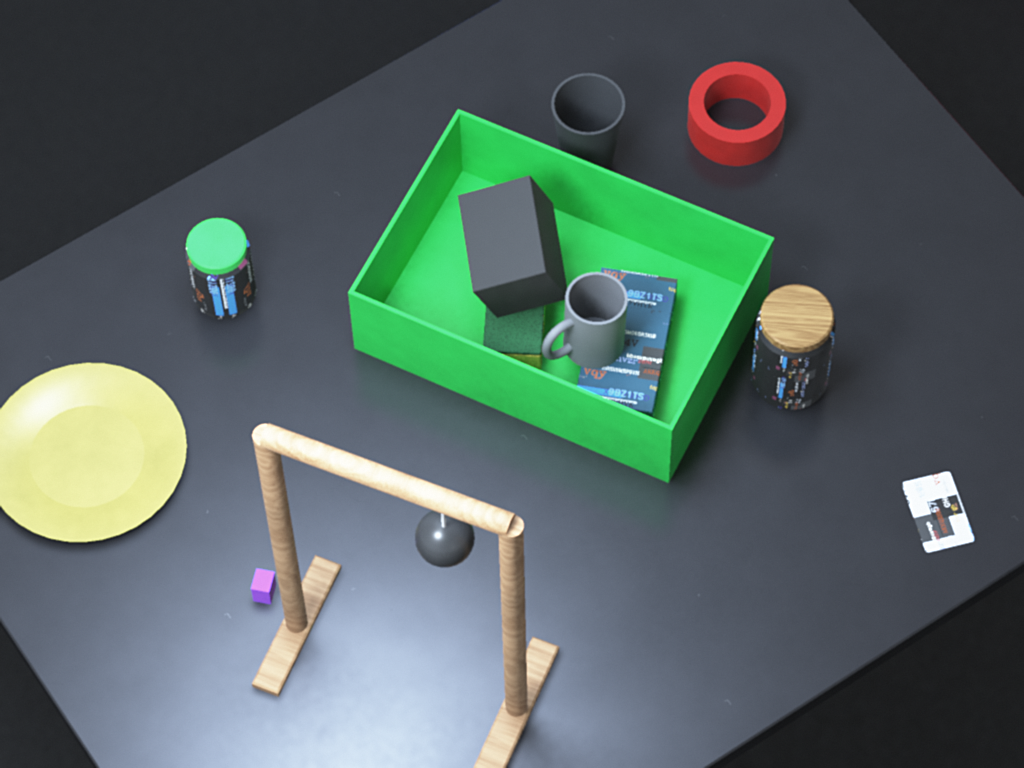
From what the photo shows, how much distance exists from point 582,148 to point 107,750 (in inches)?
33.27

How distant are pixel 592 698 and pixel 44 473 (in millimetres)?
643

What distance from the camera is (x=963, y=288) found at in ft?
11.91

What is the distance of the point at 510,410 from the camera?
11.654 ft

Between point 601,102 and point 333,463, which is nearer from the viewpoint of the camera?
point 333,463

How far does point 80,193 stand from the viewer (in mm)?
4547

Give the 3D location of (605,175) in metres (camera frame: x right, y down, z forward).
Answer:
(0.102, -0.227, 3.573)

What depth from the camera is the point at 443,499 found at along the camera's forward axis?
9.903 feet

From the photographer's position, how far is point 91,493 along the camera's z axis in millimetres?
3518

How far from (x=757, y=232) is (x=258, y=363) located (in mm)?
564

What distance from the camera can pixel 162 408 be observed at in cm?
355.6

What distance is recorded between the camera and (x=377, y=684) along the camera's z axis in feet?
11.19

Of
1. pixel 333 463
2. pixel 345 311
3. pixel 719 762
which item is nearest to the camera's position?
pixel 333 463

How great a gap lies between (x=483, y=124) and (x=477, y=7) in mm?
1116

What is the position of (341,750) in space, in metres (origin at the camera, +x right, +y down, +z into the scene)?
(-0.175, 0.377, 3.375)

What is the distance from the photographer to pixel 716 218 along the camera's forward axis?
3.54m

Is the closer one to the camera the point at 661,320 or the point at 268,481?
the point at 268,481

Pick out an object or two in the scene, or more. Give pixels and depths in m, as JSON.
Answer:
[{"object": "box", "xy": [512, 246], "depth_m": 3.496}, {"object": "jar", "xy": [220, 268], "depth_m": 3.530}]
